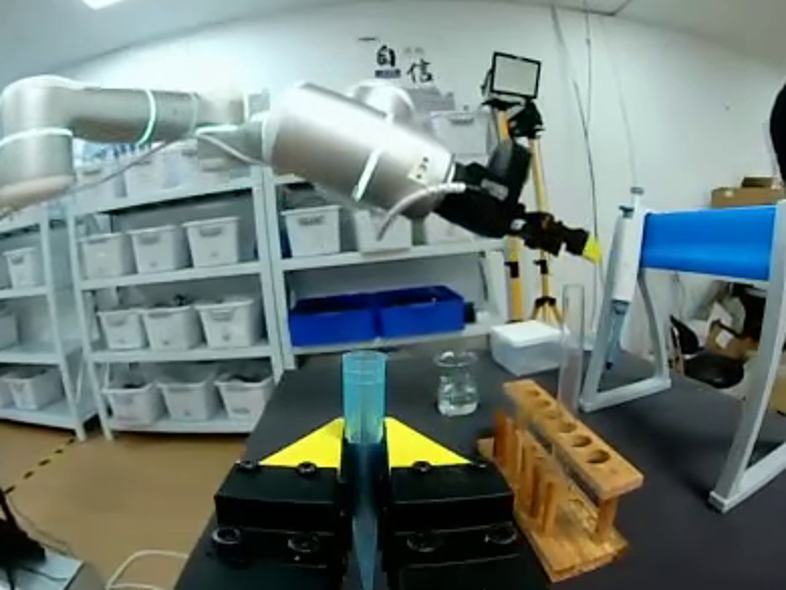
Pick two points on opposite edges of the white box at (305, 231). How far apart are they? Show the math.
Actual span ≈ 23.7 cm
Edge pixels: (288, 233), (336, 229)
Apparent span = √((336 - 288)² + (233 - 229)²) = 48 px
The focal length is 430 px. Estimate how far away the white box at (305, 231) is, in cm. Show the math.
Depth = focal length × actual span / apparent span = 430 × 23.7 / 48 = 212.3 cm
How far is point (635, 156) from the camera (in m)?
2.554
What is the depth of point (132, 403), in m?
2.020
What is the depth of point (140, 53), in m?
2.466
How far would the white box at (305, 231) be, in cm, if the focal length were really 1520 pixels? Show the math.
Depth = focal length × actual span / apparent span = 1520 × 23.7 / 48 = 750.5 cm
